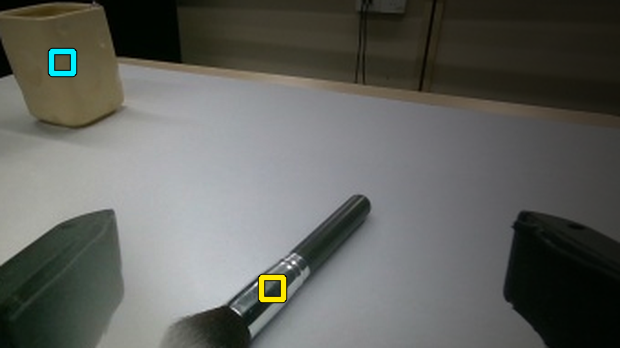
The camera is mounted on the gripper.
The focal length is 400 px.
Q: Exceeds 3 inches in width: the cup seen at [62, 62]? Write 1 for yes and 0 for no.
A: 1
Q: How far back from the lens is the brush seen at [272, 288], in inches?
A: roughly 8 inches
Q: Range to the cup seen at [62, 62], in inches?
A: roughly 15 inches
